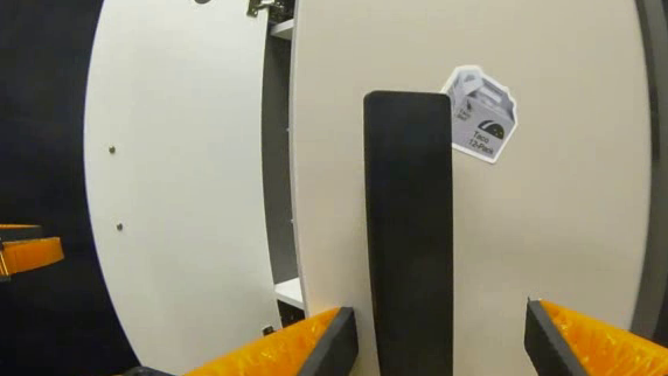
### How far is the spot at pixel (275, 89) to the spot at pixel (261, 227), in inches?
8.9

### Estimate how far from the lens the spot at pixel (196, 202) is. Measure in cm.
46.2

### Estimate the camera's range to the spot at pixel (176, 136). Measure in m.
0.433

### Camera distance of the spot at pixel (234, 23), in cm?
46.0

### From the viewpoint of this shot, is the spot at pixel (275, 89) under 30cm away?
No

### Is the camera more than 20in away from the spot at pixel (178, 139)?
No

